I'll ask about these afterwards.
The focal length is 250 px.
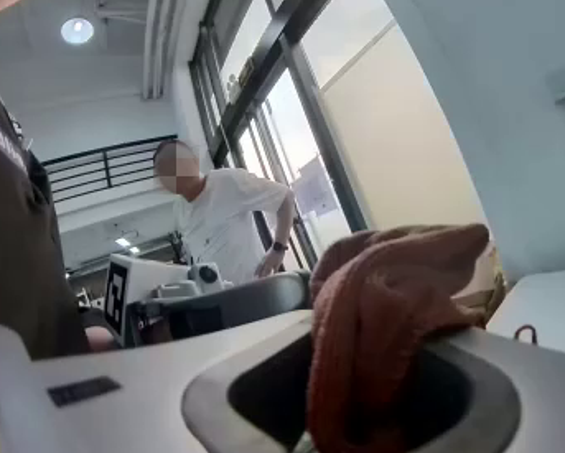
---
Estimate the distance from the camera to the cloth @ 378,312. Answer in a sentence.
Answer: Its depth is about 7.5 cm.
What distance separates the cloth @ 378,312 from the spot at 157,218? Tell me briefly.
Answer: Close to 484.5 cm.
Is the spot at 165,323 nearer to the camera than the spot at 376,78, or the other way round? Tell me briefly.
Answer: The spot at 165,323, it seems.
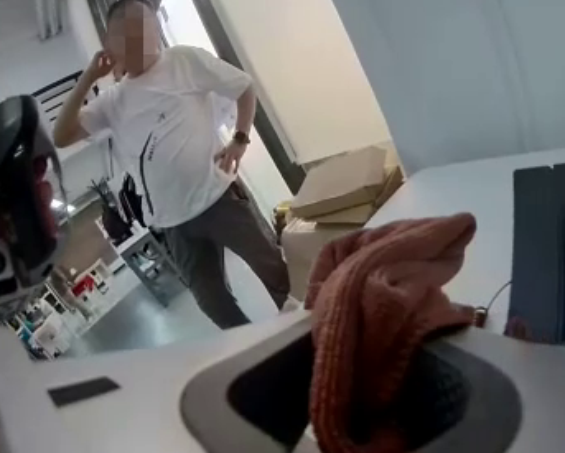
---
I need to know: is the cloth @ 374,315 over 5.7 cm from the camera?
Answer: yes
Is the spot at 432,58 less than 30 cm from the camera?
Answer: no
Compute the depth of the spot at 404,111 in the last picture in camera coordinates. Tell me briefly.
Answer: About 54.3 cm.
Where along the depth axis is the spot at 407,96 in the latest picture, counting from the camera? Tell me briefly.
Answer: Somewhere near 51.2 cm.
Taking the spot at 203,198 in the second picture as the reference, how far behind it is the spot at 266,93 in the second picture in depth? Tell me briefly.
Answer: 40.6 cm behind.
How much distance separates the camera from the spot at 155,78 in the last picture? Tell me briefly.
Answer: Approximately 73.6 cm.
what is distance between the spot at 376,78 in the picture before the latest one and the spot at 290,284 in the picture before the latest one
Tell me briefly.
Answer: About 135.1 cm apart.
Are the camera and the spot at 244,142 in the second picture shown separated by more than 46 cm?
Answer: yes
